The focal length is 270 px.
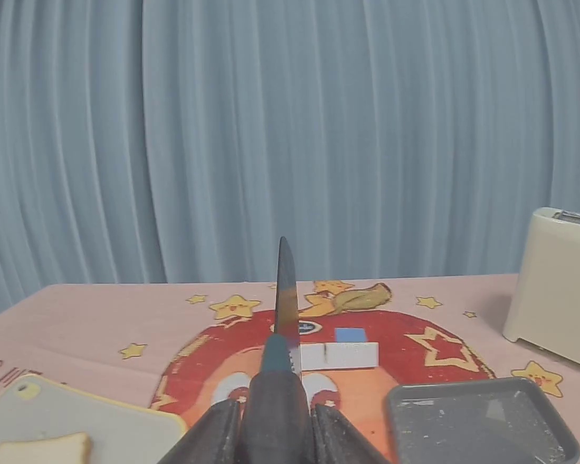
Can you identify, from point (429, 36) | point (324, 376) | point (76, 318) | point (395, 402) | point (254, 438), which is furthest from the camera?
point (429, 36)

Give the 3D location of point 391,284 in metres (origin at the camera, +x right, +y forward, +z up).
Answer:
(0.184, 0.475, -0.092)

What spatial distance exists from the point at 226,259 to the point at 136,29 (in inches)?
38.68

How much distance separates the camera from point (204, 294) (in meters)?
0.471

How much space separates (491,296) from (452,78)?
0.858 m

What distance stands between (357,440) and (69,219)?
55.98 inches

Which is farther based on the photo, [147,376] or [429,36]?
[429,36]

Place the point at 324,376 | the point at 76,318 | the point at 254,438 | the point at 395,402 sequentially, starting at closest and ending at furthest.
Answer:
the point at 254,438, the point at 395,402, the point at 324,376, the point at 76,318

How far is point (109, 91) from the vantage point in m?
0.894

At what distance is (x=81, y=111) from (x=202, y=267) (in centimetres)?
84.4

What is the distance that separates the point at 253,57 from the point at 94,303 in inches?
35.02

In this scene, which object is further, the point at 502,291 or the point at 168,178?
the point at 168,178

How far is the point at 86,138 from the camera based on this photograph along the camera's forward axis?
94.5 centimetres

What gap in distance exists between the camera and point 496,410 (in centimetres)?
17.5

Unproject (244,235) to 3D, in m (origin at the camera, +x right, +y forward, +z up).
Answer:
(-0.176, 1.046, -0.011)

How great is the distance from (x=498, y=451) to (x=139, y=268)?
1214 mm

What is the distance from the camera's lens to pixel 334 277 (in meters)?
1.022

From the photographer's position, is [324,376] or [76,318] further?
[76,318]

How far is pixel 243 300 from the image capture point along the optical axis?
0.445m

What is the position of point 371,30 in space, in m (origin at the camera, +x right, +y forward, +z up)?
(0.283, 0.824, 0.700)

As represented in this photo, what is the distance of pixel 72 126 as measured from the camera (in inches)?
37.12

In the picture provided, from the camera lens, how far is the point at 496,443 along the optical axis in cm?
14.5

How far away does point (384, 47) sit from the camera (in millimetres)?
844
